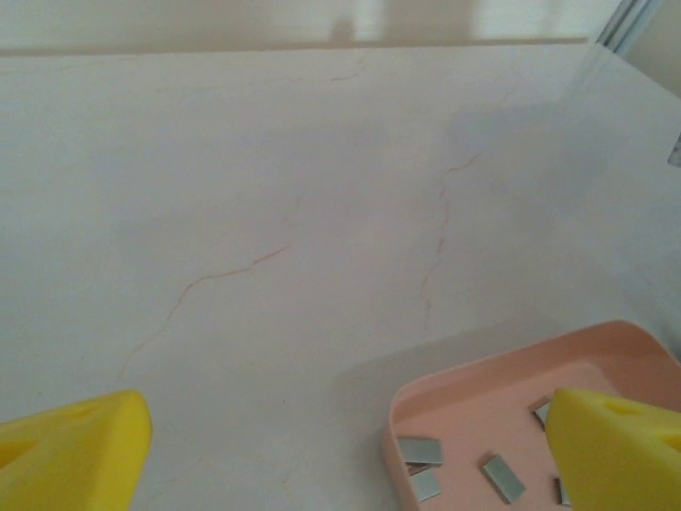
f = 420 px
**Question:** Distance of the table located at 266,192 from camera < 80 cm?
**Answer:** yes

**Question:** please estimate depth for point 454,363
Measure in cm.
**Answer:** 26.3 cm

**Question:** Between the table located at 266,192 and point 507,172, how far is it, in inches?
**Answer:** 9.2 in

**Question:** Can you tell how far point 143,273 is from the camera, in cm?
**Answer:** 26.6 cm

